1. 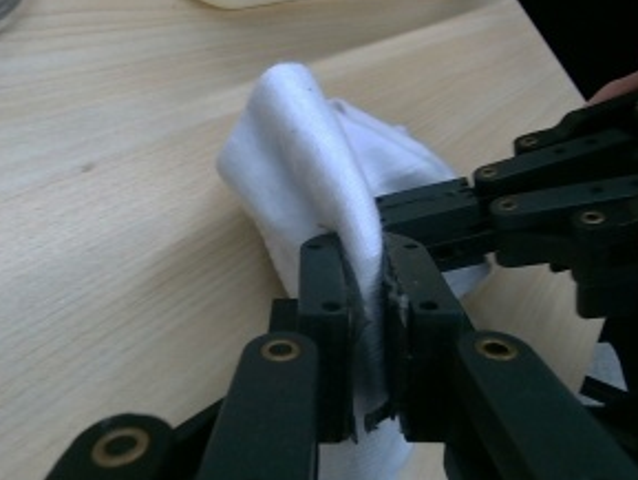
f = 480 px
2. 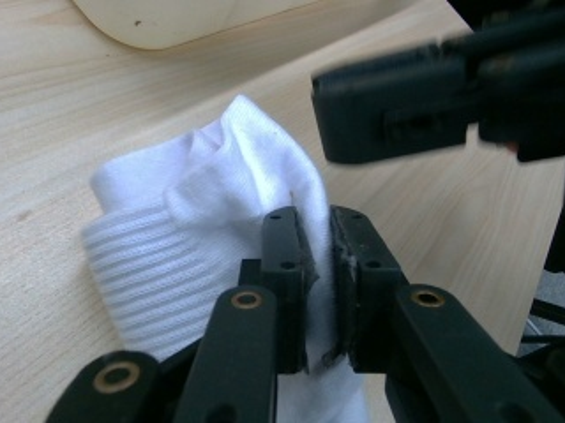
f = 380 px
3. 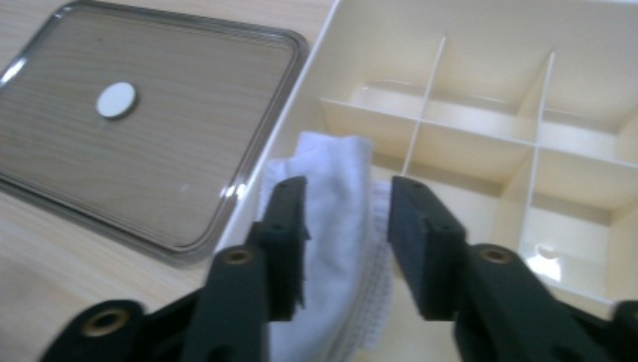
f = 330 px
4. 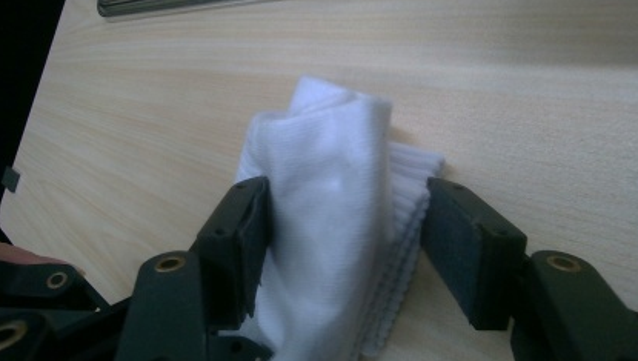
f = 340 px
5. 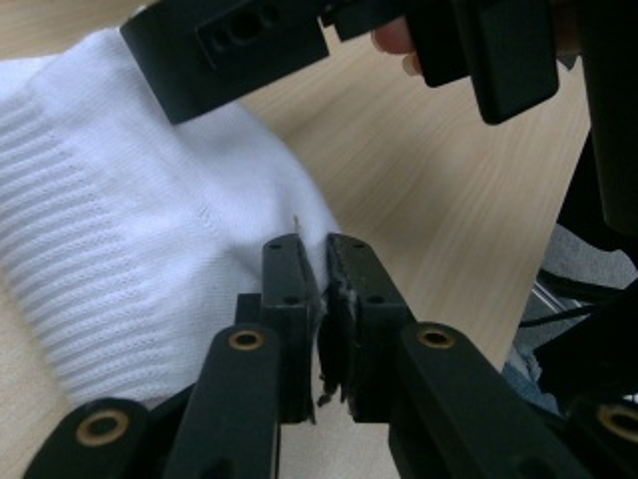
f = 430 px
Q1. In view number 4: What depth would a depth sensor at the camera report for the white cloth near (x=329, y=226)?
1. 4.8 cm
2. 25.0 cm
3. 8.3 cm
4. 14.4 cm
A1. 3.

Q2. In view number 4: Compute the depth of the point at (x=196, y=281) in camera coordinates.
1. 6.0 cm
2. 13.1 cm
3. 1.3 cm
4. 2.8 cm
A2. 1.

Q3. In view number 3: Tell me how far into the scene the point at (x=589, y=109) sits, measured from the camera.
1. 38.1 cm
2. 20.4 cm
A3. 2.

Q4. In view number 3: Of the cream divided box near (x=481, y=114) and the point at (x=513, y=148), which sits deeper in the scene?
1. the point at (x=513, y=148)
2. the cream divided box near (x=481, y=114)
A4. 2.

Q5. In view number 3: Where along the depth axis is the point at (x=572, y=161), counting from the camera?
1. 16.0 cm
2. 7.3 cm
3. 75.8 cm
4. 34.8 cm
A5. 1.

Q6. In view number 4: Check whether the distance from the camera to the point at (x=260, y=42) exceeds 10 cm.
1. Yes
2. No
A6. 1.

